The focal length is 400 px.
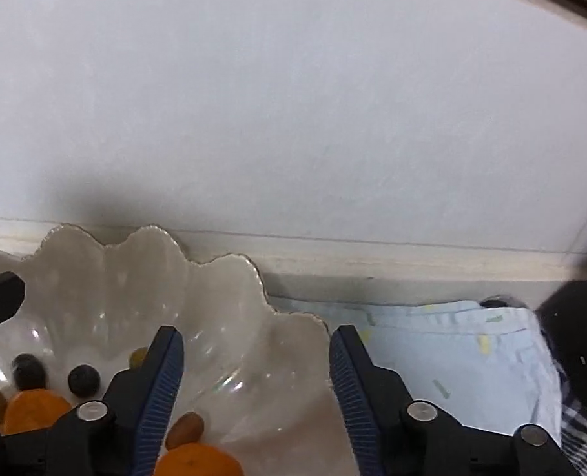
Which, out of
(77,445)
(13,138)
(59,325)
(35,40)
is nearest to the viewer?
(77,445)

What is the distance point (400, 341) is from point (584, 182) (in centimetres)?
19.7

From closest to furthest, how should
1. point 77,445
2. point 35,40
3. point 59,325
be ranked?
point 77,445
point 35,40
point 59,325

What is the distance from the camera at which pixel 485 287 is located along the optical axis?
30.0 centimetres

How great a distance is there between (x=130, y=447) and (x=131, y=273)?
0.191m

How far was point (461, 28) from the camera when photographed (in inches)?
7.04

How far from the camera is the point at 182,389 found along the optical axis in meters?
0.227

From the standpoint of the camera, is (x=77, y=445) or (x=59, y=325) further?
(x=59, y=325)

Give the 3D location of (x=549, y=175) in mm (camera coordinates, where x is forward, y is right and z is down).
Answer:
(248, 190, -44)

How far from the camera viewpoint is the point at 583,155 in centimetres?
23.7

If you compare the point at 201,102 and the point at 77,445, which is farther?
the point at 201,102

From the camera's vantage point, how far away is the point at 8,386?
200mm

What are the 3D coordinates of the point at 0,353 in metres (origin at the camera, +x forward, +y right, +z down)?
(0.206, -0.194, 0.080)

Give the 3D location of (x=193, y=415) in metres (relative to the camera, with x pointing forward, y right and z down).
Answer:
(0.208, -0.056, 0.103)

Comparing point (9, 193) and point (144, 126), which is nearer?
point (144, 126)

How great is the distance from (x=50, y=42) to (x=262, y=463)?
25.8 centimetres

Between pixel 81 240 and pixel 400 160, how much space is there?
0.697 ft

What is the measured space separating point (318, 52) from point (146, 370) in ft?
0.553

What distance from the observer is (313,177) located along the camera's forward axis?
0.242 m

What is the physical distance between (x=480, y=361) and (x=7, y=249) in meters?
0.367

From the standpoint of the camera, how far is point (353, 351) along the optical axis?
0.106 metres

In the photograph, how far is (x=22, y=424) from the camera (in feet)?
0.525

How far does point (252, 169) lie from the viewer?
0.774 feet
